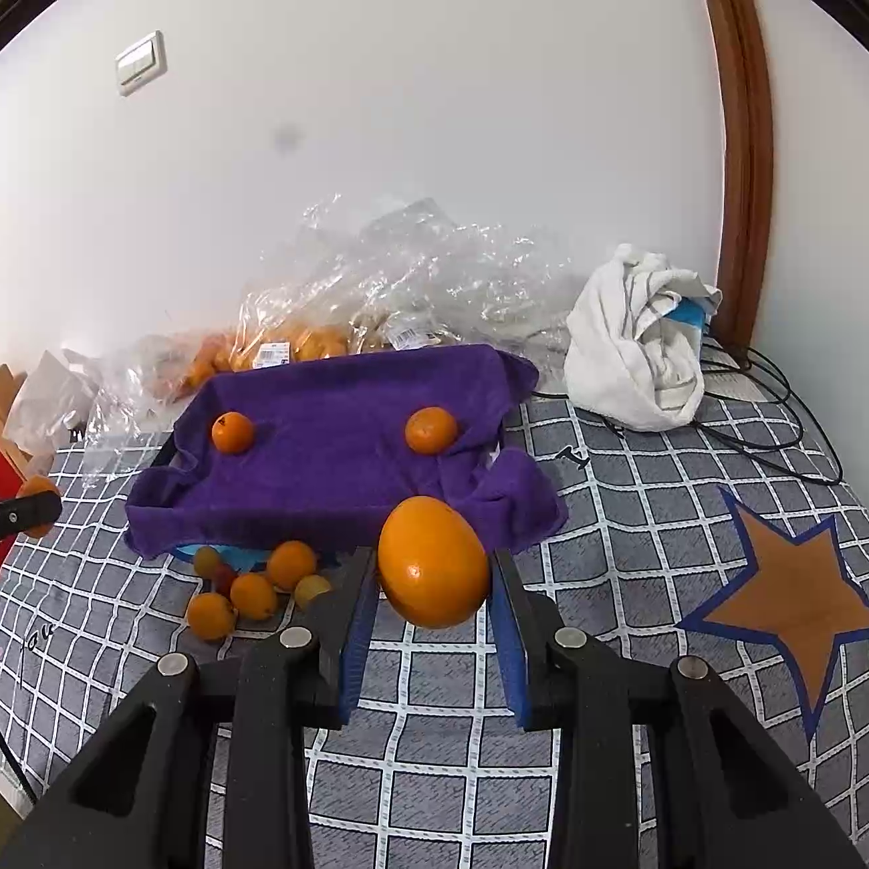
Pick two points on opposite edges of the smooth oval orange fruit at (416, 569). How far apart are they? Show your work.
Real size ≈ 2.9 cm
Opposite edges: (382, 587), (478, 538)
Size in the image = √((478 − 382)² + (587 − 538)²) = 108 px
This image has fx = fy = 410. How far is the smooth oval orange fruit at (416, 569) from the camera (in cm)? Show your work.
Distance from the camera = focal length × real size ÷ size in the image = 410 × 2.9 ÷ 108 = 11.0 cm
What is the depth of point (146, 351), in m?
0.448
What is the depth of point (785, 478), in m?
0.262
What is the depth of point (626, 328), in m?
0.317
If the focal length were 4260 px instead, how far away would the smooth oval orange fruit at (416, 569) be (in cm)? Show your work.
Distance from the camera = focal length × real size ÷ size in the image = 4260 × 2.9 ÷ 108 = 114.4 cm
